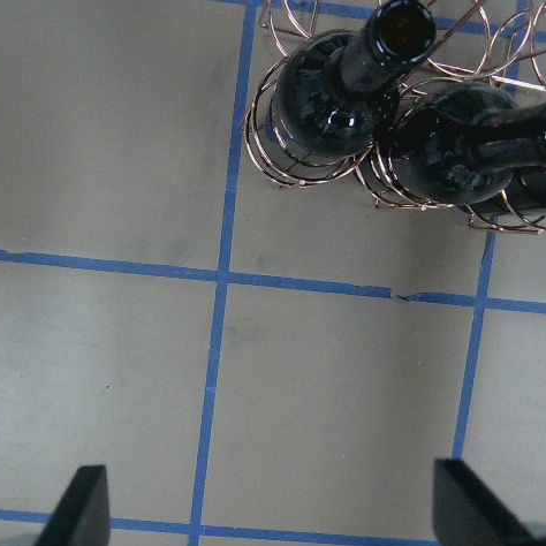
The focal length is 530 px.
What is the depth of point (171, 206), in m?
0.465
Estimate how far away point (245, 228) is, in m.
0.470
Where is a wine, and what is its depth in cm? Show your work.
Position in the image: (335, 97)
Edge pixels: (311, 39), (394, 114)
Apparent size = sqrt((394 - 311)^2 + (114 - 39)^2) = 112 px
Physical size ≈ 6.3 cm
Depth = focal length * physical size / apparent size = 530 * 6.3 / 112 = 29.8 cm
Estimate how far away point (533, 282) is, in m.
0.486
